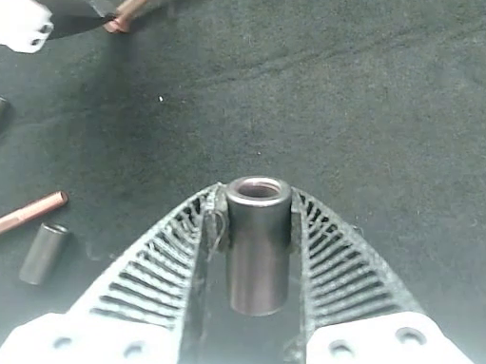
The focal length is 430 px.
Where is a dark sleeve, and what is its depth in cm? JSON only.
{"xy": [257, 243], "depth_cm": 12.4}
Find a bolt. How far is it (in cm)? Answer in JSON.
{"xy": [16, 219], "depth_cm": 26.7}
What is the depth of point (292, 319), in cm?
23.3
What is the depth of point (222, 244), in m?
0.126
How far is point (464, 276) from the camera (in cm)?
22.4
